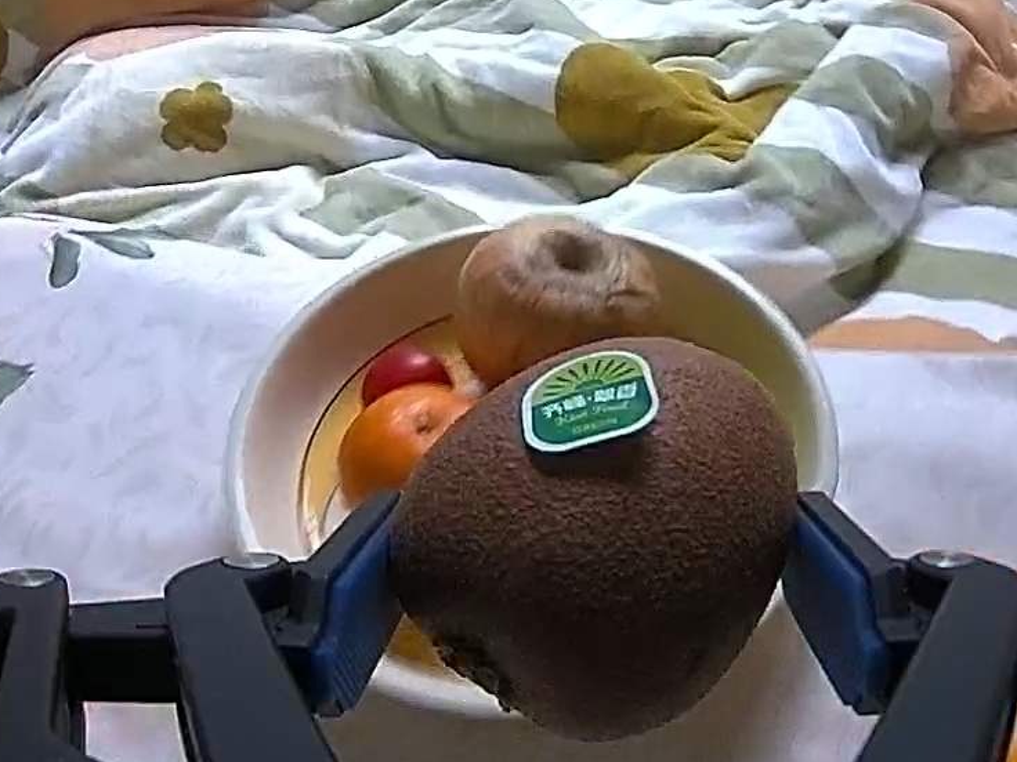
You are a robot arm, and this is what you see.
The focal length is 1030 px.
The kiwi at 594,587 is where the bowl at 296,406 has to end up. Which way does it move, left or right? right
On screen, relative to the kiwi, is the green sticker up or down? up
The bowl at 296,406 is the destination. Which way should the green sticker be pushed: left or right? left
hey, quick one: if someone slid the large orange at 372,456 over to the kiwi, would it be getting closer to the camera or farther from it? closer
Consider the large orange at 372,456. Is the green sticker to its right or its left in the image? right
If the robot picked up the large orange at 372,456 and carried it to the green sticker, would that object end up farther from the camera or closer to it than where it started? closer
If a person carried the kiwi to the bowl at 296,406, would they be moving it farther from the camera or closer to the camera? farther
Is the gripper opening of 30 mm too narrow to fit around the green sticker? no
